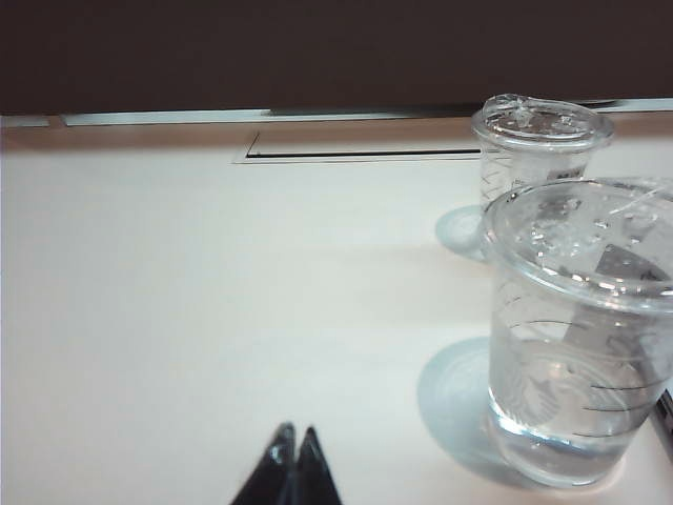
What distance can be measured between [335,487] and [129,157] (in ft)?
1.75

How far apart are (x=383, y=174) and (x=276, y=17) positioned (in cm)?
25.8

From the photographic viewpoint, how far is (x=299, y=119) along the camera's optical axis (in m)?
0.72

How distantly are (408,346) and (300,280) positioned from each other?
11.1 cm

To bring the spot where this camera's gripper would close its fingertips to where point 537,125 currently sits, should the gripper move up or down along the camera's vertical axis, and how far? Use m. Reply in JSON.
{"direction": "up", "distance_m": 0.127}

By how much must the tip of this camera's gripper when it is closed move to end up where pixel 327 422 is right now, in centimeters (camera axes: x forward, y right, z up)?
(17.5, -0.1, -5.7)

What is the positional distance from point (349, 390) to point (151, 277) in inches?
8.07

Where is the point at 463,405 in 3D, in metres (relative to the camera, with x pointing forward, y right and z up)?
(0.275, 0.068, -0.087)

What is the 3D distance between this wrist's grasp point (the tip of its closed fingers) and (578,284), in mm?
113

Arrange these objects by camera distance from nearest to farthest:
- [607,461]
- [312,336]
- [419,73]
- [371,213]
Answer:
[607,461], [312,336], [371,213], [419,73]

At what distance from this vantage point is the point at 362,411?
275 millimetres

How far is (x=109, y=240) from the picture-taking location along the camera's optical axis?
1.471 ft

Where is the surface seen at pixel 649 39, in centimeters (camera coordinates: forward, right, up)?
(61.4, 39.1, 27.6)

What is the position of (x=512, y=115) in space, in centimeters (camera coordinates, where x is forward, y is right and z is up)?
(34.8, 12.1, 10.1)

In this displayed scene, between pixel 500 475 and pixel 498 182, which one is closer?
pixel 500 475

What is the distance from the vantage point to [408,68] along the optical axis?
0.65m

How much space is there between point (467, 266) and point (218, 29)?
468 millimetres

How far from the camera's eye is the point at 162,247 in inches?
17.07

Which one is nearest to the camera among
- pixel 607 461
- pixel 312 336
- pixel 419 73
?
pixel 607 461

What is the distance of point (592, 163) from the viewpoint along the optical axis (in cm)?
54.7

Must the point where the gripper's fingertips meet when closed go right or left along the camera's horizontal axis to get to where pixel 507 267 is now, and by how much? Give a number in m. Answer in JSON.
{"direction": "right", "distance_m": 0.069}

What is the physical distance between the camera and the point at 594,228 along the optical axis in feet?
0.61

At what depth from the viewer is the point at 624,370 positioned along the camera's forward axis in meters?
0.18

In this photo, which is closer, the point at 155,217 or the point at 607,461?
the point at 607,461

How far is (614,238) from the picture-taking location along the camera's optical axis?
0.18m

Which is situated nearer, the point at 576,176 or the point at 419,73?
the point at 576,176

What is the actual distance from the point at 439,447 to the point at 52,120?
2.482 feet
